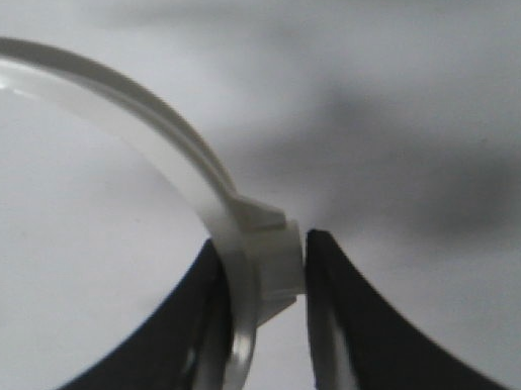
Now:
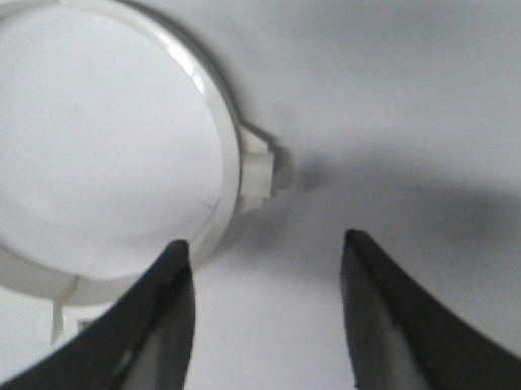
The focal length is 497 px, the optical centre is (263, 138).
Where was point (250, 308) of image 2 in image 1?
[100, 277]
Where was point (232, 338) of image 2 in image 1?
[94, 308]
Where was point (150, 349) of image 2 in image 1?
on the gripper
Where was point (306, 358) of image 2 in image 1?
hidden
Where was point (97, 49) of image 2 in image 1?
out of view
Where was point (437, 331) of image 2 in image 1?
on the gripper
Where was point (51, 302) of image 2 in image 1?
out of view
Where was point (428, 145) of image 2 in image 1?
[201, 85]
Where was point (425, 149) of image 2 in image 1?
[199, 89]
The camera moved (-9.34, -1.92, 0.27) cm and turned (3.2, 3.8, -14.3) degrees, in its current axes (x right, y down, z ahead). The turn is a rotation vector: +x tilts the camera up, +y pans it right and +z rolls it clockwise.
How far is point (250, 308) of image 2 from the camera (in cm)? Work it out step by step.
In image 1: (100, 277)
Lens distortion: small
With the camera's turn undone = (100, 277) rotated by (-3.2, -3.8, 14.3) degrees = (26, 260)
Shift in x = 26 - 250 = -224 px
Pixels from centre = 26 - 263 = -237 px
Depth = (focal length * move right - pixels from centre * move ahead) / shift = (497 * (-9.34) - (-237) * 0.27) / (-224) = (-4641.98 - (-63.99)) / (-224) = -4577.99 / (-224) = 20.4 cm
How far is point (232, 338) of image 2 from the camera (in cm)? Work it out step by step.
In image 1: (94, 308)
Lens distortion: small
With the camera's turn undone = (94, 308) rotated by (-3.2, -3.8, 14.3) degrees = (10, 291)
Shift in x = 10 - 232 = -222 px
Pixels from centre = 10 - 263 = -253 px
Depth = (focal length * move right - pixels from centre * move ahead) / shift = (497 * (-9.34) - (-253) * 0.27) / (-222) = (-4641.98 - (-68.31)) / (-222) = -4573.67 / (-222) = 20.6 cm
